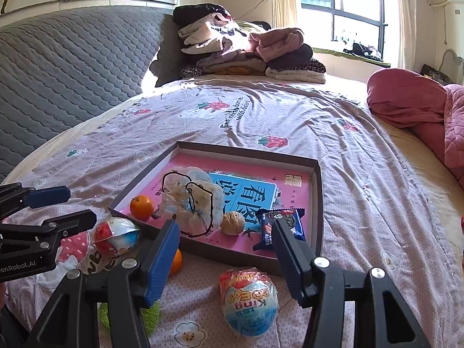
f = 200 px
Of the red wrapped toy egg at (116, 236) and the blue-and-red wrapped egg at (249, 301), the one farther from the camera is the red wrapped toy egg.
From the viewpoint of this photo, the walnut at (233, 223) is 25 centimetres away.
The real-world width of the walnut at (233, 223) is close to 3 centimetres.
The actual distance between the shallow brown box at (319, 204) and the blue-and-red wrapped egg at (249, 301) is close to 18 centimetres.
